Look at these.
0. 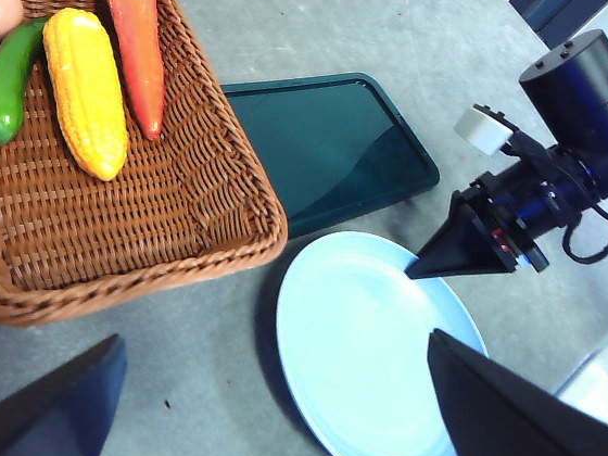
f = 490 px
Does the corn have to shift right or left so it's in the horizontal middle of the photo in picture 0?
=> Right.
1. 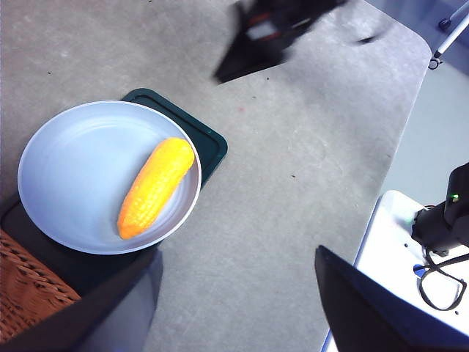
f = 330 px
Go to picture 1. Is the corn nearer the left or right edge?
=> Left.
